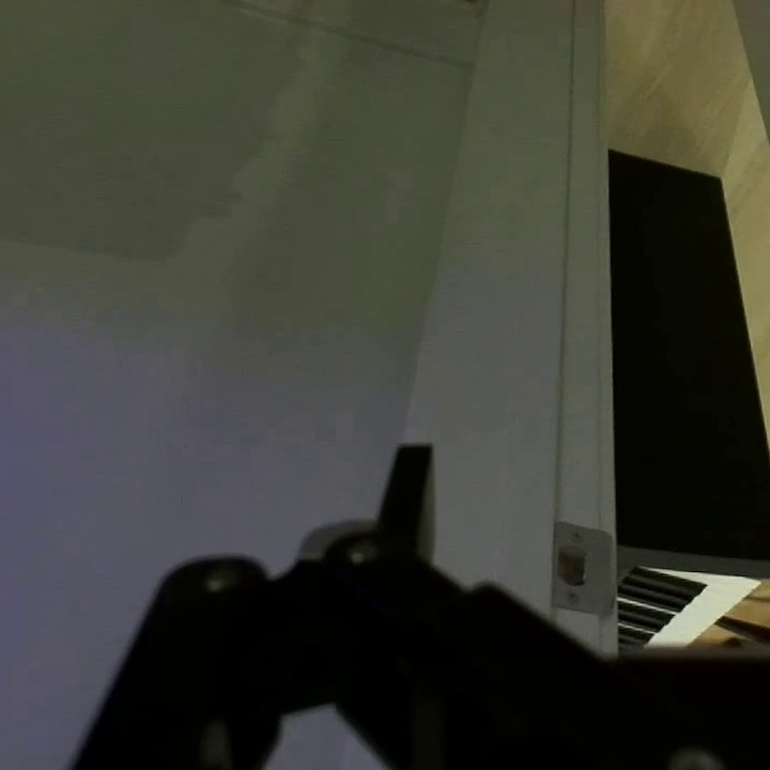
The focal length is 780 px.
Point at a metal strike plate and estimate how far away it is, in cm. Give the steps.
Position in the image: (582, 547)
Endpoints: (583, 610), (585, 527)
Size in pixels = √((585 - 583)² + (610 - 527)²) = 83 px
True size ≈ 5.2 cm
Distance = focal length · true size / size in pixels = 780 · 5.2 / 83 = 48.9 cm
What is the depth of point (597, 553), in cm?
48.1
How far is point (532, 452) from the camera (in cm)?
52.2
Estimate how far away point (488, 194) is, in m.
0.704
